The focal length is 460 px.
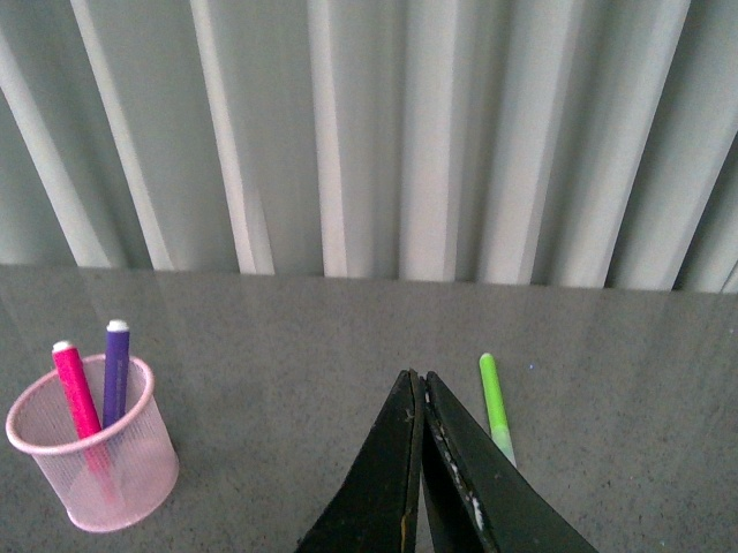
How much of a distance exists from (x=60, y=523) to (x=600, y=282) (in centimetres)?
64.0

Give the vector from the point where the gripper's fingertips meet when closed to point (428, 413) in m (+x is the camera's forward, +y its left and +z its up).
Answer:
(-0.017, -0.003, -0.001)

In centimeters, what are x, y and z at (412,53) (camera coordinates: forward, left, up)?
(50.1, -4.7, 25.1)

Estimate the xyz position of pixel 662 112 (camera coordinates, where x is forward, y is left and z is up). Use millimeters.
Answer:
(517, -333, 193)

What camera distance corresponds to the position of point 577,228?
1.951 ft

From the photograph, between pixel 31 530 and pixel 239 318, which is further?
pixel 239 318

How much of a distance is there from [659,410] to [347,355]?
0.309 m

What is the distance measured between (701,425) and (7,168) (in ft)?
2.896

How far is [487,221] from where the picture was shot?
2.022ft

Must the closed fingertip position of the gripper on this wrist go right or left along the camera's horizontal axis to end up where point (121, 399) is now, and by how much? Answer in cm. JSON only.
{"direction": "left", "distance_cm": 19.3}

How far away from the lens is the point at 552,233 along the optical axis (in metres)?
0.624

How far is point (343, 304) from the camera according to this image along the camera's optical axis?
59.5cm

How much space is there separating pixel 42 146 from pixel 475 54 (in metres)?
0.533

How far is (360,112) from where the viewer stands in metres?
0.537

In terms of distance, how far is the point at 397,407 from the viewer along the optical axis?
0.276ft

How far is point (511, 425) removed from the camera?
1.363 feet

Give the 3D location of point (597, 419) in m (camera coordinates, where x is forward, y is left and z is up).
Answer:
(0.420, -0.210, -0.127)

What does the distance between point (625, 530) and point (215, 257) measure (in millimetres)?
599

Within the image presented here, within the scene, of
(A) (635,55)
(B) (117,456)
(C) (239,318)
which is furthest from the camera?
(C) (239,318)

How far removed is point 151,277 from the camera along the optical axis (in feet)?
2.154

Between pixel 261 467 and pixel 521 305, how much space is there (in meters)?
0.373

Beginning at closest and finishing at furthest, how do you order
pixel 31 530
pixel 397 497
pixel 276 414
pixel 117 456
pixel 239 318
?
1. pixel 397 497
2. pixel 117 456
3. pixel 31 530
4. pixel 276 414
5. pixel 239 318

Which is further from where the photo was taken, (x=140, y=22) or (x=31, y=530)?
(x=140, y=22)

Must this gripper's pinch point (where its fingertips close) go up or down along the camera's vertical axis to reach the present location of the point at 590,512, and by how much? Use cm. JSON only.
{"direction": "down", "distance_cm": 15.2}

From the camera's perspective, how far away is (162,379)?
47.8 centimetres

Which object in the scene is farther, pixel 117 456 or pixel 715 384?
pixel 715 384

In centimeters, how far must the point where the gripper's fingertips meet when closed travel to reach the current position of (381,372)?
38.7
